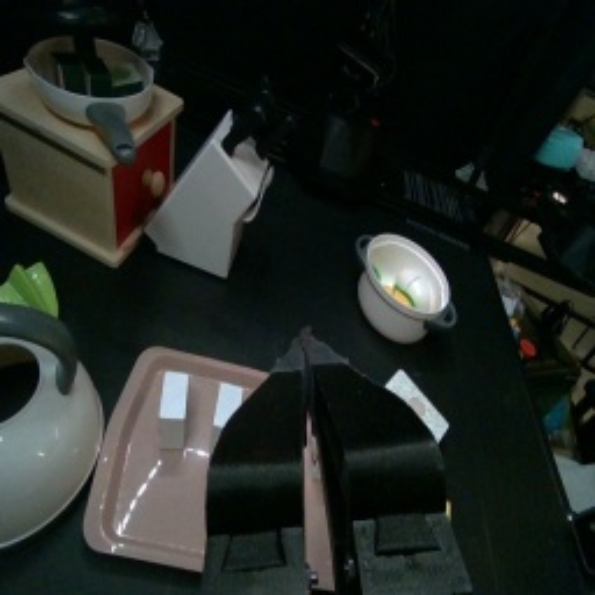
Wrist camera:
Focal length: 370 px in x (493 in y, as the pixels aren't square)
Locate a pink tray and estimate the distance from the camera (cm).
(152,454), 34.8 centimeters
